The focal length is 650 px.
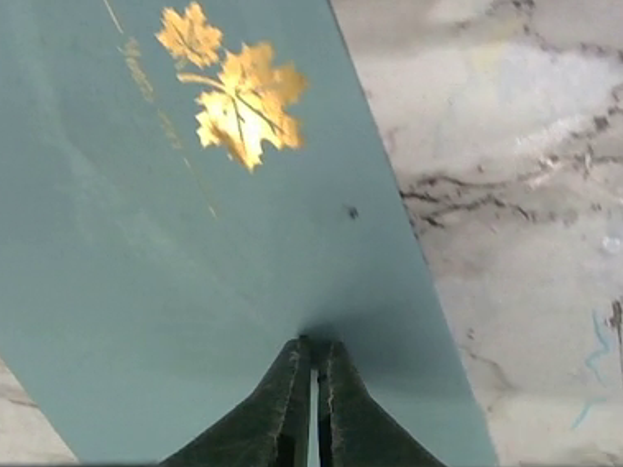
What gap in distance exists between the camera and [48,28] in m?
0.128

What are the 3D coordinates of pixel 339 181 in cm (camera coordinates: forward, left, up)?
(13.1, -0.6, 1.0)

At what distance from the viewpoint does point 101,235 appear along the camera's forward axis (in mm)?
146

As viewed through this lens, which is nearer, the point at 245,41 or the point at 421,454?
the point at 421,454

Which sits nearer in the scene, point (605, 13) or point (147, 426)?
point (605, 13)

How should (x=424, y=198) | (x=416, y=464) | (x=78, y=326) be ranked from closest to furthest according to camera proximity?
(x=416, y=464) < (x=424, y=198) < (x=78, y=326)

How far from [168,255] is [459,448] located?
0.084m

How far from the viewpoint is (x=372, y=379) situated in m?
0.150

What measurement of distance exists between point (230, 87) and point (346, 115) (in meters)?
0.023

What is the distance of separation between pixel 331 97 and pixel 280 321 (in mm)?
52

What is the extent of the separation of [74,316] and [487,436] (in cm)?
10.5

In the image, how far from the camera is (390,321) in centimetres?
14.3

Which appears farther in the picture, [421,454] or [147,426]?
[147,426]

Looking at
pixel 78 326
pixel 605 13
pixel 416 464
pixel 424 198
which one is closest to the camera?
pixel 416 464

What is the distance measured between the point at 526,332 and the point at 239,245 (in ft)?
0.218

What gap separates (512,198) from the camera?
0.127m

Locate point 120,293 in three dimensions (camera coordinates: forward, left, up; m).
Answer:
(0.152, 0.044, -0.014)

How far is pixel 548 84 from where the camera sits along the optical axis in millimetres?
117

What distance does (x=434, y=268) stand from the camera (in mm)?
137

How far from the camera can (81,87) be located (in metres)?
0.132

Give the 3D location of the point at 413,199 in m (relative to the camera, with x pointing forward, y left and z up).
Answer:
(0.131, -0.021, 0.007)

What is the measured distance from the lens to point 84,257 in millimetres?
150

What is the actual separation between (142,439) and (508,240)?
11.0 centimetres
